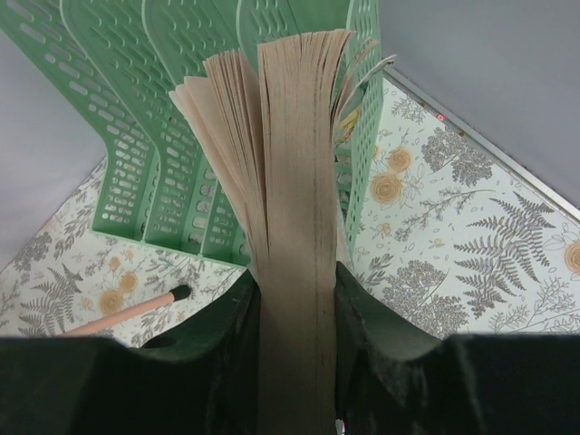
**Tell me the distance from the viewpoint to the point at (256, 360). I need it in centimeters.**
10.6 cm

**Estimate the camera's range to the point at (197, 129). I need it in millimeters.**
125 mm

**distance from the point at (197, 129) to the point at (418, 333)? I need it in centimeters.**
8.9 cm

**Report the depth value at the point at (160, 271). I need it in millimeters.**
568 mm

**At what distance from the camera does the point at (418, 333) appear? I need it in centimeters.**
7.9 cm

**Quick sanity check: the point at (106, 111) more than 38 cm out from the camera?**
Yes

